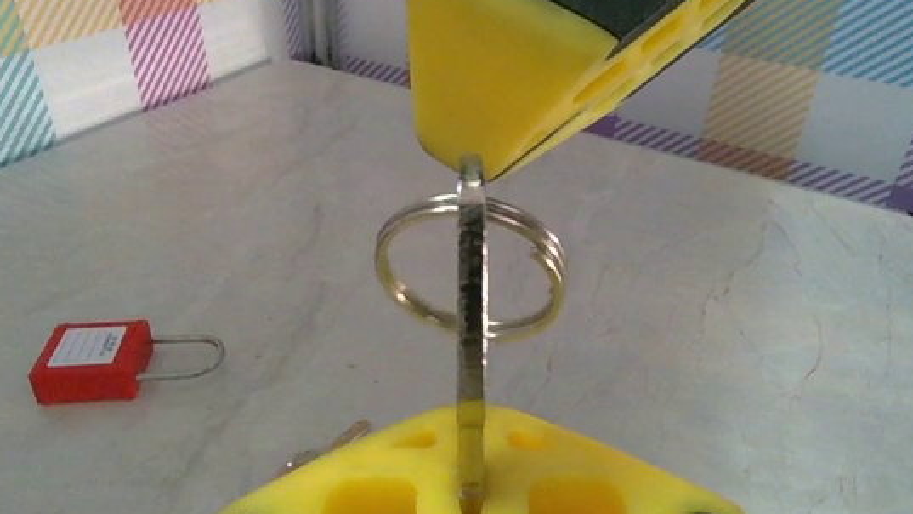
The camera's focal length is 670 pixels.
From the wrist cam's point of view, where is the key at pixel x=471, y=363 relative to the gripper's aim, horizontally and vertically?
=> left: 0 mm, then up: 26 mm
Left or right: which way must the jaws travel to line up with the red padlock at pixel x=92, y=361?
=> left
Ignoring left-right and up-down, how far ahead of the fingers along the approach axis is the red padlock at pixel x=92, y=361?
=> 186 mm
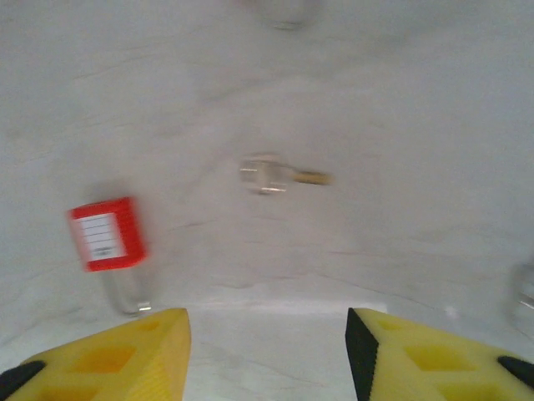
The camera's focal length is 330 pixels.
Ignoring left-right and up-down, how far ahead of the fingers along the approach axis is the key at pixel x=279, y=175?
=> 117 mm
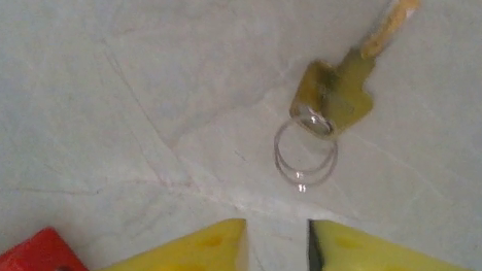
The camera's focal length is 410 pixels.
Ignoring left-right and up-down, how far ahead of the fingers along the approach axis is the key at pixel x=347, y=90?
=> 47 mm
